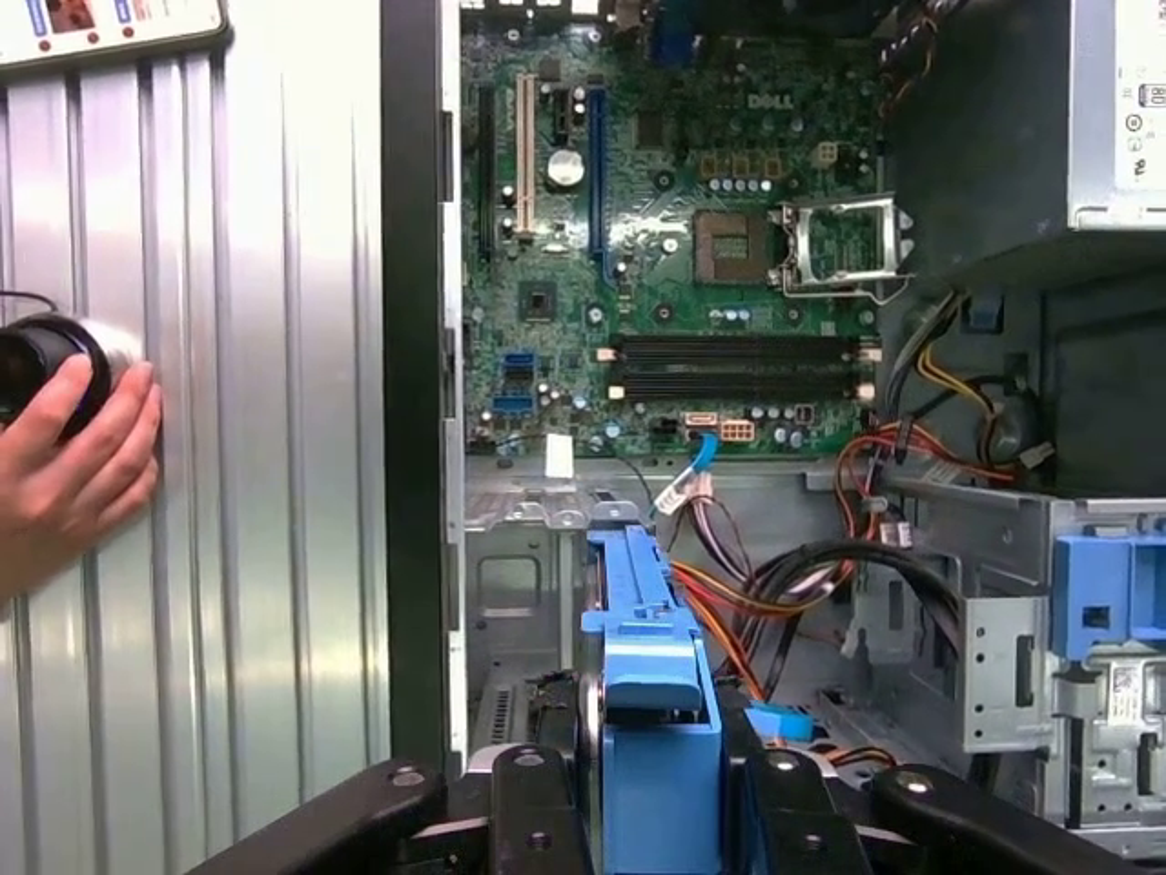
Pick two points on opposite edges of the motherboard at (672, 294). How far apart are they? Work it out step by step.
Physical size ≈ 22.3 cm
Opposite edges: (672, 64), (672, 452)
Size in pixels = 452 - 64 = 388 px
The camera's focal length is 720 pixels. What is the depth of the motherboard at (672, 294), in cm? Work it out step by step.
Depth = focal length * physical size / size in pixels = 720 * 22.3 / 388 = 41.4 cm
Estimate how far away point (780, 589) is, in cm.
38.3
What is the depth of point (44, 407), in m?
0.358
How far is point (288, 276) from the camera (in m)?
0.419
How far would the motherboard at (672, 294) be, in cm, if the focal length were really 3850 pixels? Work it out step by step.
Depth = focal length * physical size / size in pixels = 3850 * 22.3 / 388 = 221.3 cm
